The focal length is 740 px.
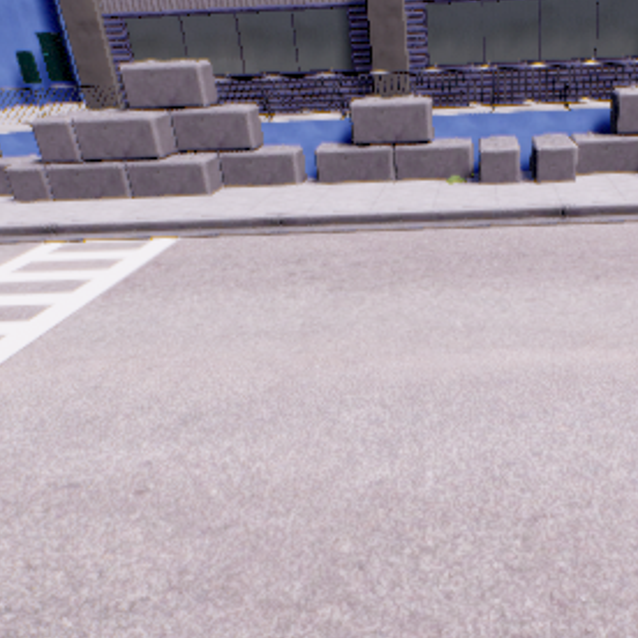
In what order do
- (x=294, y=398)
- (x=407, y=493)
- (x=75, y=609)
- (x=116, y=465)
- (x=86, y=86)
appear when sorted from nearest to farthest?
1. (x=75, y=609)
2. (x=407, y=493)
3. (x=116, y=465)
4. (x=294, y=398)
5. (x=86, y=86)

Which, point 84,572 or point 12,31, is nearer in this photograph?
point 84,572

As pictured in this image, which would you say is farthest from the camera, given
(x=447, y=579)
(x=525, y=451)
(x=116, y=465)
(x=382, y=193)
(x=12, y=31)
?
(x=12, y=31)

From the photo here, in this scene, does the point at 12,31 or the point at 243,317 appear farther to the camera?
the point at 12,31

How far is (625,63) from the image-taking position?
67.4 ft

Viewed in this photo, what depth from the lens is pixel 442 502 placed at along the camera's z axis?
622 cm

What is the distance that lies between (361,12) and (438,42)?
2.09 metres

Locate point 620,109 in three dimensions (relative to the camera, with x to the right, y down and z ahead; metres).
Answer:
(7.39, -4.96, 18.40)

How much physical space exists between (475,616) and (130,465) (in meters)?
4.09

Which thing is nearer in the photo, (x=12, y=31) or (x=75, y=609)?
(x=75, y=609)

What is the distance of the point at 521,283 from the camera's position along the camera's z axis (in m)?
12.0

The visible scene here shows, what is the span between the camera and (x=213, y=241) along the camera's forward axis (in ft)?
54.6

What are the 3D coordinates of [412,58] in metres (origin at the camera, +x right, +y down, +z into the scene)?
(2.73, -6.71, 21.71)

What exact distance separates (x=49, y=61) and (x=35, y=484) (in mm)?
27710

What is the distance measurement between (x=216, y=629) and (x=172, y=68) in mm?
17385

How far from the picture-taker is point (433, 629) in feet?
15.5

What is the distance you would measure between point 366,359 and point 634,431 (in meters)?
3.69

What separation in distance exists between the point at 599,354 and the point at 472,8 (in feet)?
48.6

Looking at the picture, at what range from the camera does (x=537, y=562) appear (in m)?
5.24

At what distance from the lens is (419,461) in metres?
6.97

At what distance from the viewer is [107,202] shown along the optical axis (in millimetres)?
20412

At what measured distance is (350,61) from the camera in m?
22.2

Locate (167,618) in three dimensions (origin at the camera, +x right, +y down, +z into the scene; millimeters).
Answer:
(-1088, 2174, 5300)
